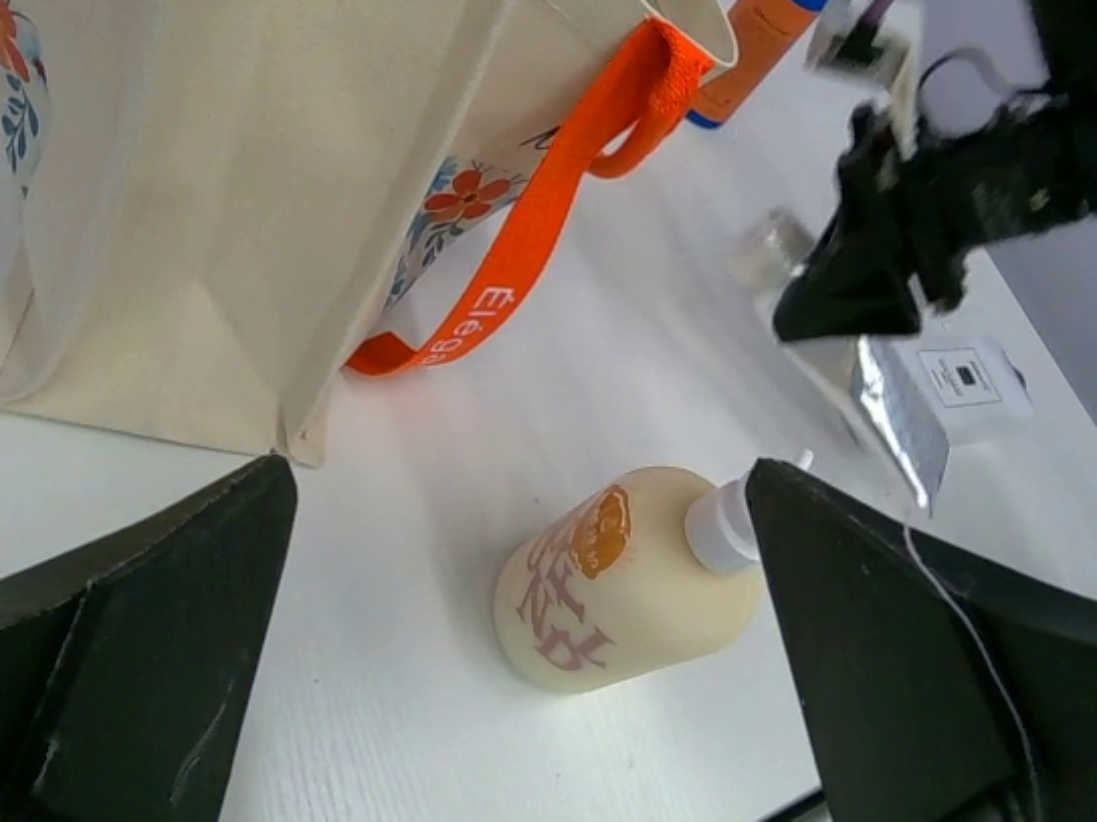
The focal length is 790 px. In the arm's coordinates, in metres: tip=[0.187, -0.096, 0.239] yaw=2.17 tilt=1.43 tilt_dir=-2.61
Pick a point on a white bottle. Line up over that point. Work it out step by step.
White bottle: at (645, 578)
Going straight down, the gripper lands at: (292, 680)
Gap right in the picture ~ 0.102 m
Gap up in the picture ~ 0.025 m
Picture right, in the arm's axes = (cos(yaw), sin(yaw)) = (cos(2.17), sin(2.17)) = (-0.564, 0.826)
Picture up, in the arm's axes = (-sin(yaw), cos(yaw)) = (-0.826, -0.564)
Move = gap right * picture right + gap up * picture up = 0.102 * (-0.564, 0.826) + 0.025 * (-0.826, -0.564) = (-0.078, 0.070) m
Goal = tip + move = (0.187, -0.096) + (-0.078, 0.070) = (0.109, -0.026) m
Distance to move = sqrt((-0.078)**2 + 0.070**2) = 0.105 m
Lined up to begin with (within 0.02 m)? 0.105 >= 0.02, so no
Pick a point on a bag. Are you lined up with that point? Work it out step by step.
Bag: at (241, 71)
Going straight down, the gripper lands at: (292, 680)
Gap right in the picture ~ -0.074 m
Gap up in the picture ~ 0.165 m
Picture right, in the arm's axes = (cos(yaw), sin(yaw)) = (cos(2.17), sin(2.17)) = (-0.564, 0.826)
Picture up, in the arm's axes = (-sin(yaw), cos(yaw)) = (-0.826, -0.564)
Move = gap right * picture right + gap up * picture up = -0.074 * (-0.564, 0.826) + 0.165 * (-0.826, -0.564) = (-0.095, -0.154) m
Goal = tip + move = (0.187, -0.096) + (-0.095, -0.154) = (0.092, -0.250) m
Distance to move = sqrt((-0.095)**2 + (-0.154)**2) = 0.181 m
Lined up (within 0.02 m)? 0.181 >= 0.02, so no
